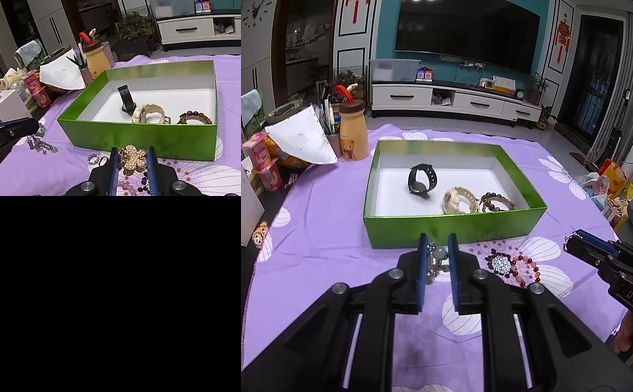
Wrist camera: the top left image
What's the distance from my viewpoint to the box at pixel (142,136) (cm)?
24.5 cm

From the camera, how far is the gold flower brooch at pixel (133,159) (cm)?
12.7 cm

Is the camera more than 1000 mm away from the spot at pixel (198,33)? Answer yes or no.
Yes

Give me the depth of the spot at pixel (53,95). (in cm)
63.6 cm

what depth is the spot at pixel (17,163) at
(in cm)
35.6 cm

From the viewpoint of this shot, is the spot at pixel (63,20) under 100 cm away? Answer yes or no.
No

